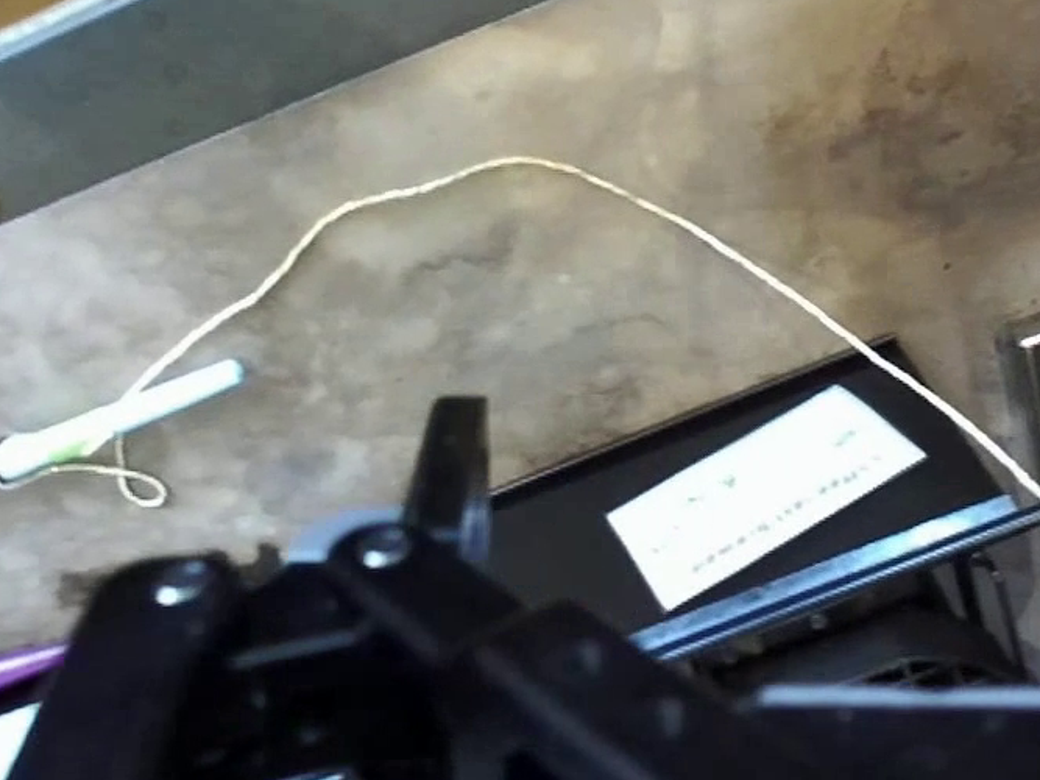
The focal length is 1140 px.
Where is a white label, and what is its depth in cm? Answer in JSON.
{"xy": [819, 457], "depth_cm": 38.0}
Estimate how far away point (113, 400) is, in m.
0.392
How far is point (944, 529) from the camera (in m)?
0.338
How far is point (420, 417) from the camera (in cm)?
41.0
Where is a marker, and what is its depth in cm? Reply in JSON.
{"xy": [16, 457], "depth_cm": 39.2}
